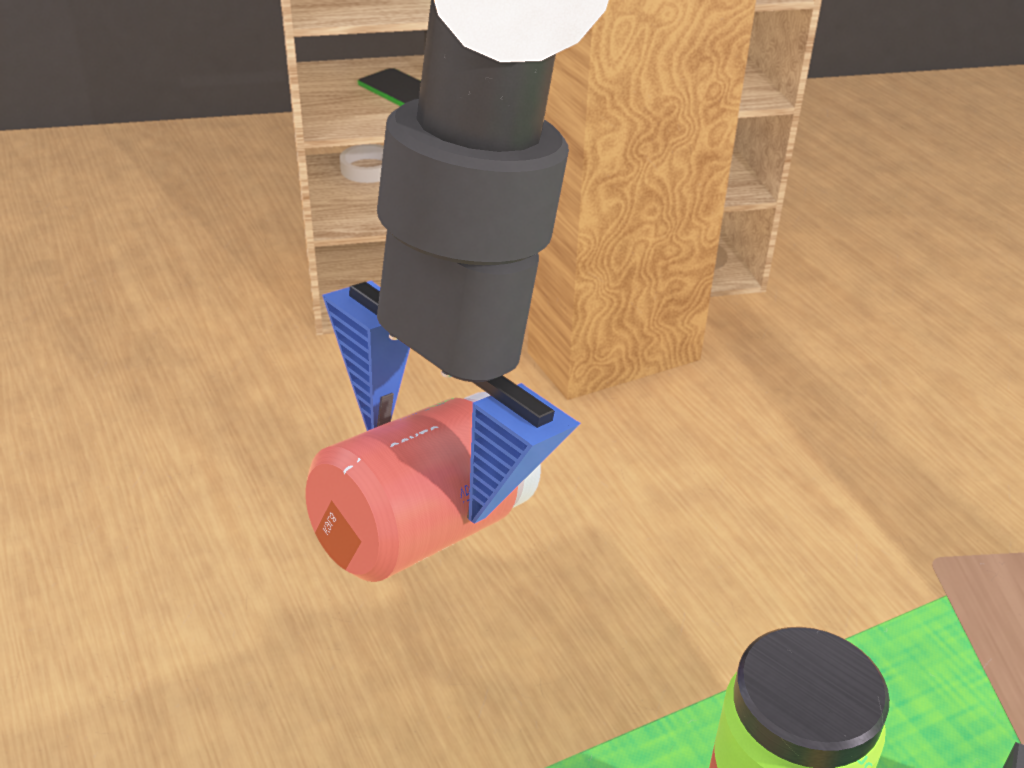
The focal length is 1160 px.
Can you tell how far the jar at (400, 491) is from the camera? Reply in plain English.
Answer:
The camera is 49.1 centimetres from the jar at (400, 491).
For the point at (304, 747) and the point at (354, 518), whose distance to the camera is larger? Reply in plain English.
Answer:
The more distant is the point at (304, 747).
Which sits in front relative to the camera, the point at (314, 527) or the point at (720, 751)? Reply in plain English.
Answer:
The point at (720, 751) is nearer the lens.
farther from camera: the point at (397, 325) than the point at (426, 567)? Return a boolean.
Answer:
false
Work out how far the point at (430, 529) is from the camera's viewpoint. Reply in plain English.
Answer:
Somewhere near 50.2 centimetres.
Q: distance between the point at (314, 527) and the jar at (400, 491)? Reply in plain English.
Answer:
That's roughly 5.7 centimetres.
